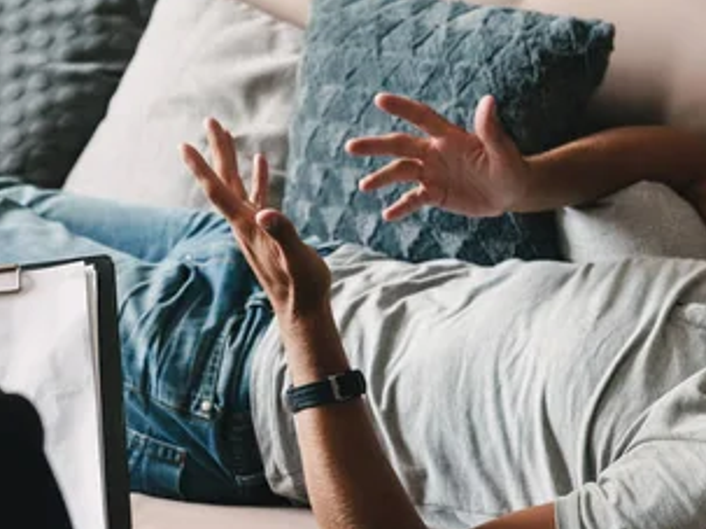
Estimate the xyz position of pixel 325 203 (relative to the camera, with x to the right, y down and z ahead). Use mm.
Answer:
(-37, -82, 1807)

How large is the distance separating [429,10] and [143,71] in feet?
1.76

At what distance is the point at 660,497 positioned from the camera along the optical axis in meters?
1.23

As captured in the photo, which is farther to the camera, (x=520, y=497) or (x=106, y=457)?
(x=520, y=497)

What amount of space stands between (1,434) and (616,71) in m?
1.36

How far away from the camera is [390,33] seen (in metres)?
1.81

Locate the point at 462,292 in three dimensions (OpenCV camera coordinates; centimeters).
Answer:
(13, 3, 160)

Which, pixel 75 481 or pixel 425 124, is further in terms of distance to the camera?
pixel 425 124

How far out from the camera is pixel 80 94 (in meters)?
2.19

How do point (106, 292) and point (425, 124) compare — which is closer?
point (106, 292)

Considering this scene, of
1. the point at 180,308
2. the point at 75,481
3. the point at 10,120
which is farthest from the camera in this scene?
the point at 10,120

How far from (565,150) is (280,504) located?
1.85ft

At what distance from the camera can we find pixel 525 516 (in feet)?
4.17

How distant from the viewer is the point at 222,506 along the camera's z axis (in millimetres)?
1589

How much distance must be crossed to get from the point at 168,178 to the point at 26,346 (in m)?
0.82

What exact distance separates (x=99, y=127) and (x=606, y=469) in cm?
117

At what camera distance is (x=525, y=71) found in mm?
1688

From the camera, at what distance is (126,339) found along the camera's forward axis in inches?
64.7

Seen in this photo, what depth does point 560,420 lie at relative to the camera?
1.40m

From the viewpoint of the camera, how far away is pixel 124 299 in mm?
1690

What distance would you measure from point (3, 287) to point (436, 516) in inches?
20.9

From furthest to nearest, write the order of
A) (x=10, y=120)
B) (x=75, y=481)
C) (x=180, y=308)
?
(x=10, y=120), (x=180, y=308), (x=75, y=481)

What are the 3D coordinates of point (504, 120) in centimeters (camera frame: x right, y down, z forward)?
(19, -19, 170)
